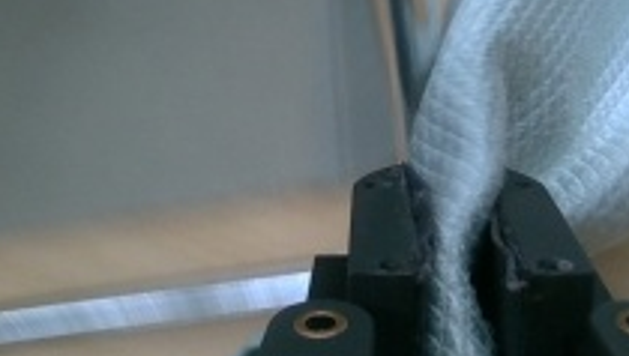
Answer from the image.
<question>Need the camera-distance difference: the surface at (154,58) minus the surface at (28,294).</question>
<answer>4.0 cm</answer>
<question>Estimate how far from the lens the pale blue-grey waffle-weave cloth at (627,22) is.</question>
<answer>13.0 cm</answer>
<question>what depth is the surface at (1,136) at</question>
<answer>23.7 cm</answer>
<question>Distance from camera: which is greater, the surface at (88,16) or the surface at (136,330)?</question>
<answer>the surface at (88,16)</answer>
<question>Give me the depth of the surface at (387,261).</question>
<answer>7.8 cm</answer>
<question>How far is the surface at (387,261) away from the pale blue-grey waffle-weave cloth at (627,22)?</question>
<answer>8.8 cm</answer>
